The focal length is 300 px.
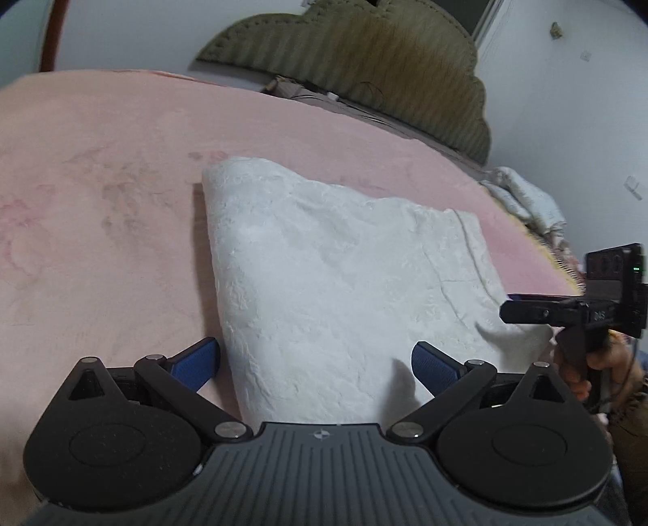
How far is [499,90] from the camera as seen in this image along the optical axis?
167.6cm

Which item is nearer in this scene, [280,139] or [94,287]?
[94,287]

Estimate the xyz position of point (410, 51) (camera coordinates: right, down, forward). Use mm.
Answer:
(491, -1228, 1312)

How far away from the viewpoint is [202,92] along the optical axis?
0.422 m

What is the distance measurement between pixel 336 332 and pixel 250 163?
5.16 inches

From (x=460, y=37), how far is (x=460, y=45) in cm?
5.8

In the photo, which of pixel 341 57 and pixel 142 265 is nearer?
pixel 142 265

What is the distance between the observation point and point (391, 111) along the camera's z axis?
61.43 inches

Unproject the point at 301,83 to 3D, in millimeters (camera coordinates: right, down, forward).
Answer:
(-103, -875, 1221)

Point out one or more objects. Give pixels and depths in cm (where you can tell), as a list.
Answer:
- olive padded headboard (365, 57): 127.6 cm
- pink bedspread (101, 170): 18.0 cm
- white pants (336, 283)

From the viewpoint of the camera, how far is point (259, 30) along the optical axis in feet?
3.389

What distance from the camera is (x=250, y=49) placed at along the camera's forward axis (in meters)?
1.083

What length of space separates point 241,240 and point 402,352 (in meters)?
0.103

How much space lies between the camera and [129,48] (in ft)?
2.835

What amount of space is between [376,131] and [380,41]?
1005mm

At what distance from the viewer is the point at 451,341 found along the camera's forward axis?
18.9 cm

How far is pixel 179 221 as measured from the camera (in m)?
0.176

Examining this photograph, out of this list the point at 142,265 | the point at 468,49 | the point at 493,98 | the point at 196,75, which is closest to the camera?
the point at 142,265
